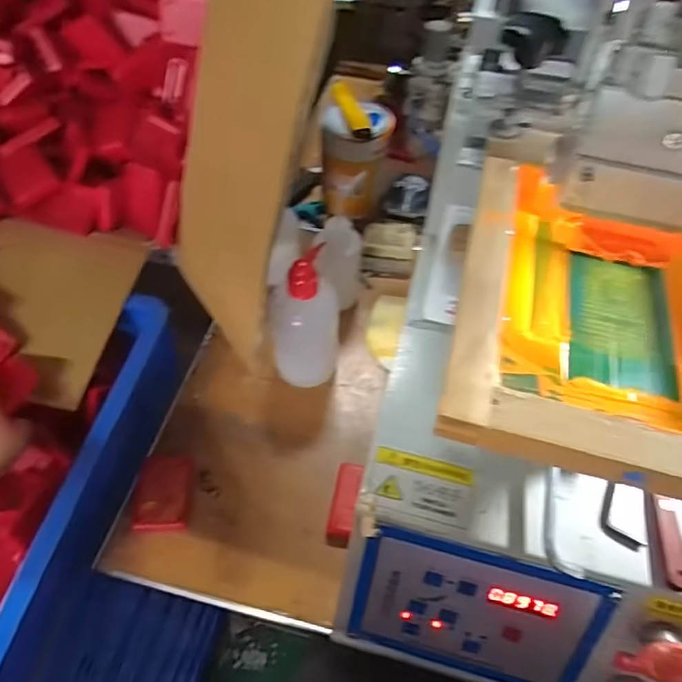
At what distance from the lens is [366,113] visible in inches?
29.87

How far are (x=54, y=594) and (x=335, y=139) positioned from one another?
0.646m

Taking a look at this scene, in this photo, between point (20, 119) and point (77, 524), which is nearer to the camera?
point (77, 524)

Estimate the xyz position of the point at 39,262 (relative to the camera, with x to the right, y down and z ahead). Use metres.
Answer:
(-0.353, -0.092, 0.623)

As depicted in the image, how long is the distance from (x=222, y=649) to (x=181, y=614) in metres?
0.356

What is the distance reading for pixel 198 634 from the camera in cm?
93.4

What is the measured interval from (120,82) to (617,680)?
820mm

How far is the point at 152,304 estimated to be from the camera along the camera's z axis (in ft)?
1.992

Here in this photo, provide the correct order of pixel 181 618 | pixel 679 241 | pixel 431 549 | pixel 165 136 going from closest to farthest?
pixel 679 241
pixel 431 549
pixel 165 136
pixel 181 618

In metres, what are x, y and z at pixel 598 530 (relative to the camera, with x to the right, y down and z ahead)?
(0.194, 0.142, 0.400)

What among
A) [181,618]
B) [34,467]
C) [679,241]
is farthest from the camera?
[181,618]

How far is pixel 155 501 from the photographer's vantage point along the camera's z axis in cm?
56.4

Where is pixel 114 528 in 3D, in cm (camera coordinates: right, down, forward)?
(-24.0, 19.8, 56.1)

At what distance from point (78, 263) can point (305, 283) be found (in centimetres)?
29.7

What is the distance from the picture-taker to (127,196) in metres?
0.674

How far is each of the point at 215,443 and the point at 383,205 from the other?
45.7 centimetres

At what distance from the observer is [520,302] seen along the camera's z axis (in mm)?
352

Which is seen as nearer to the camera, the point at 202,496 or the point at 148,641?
the point at 202,496

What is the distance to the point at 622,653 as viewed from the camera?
41.2 centimetres

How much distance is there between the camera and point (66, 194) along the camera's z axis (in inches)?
25.84

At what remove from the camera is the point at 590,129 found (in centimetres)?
33.7

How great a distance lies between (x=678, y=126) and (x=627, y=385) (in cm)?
16.2

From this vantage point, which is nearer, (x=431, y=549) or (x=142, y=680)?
(x=431, y=549)
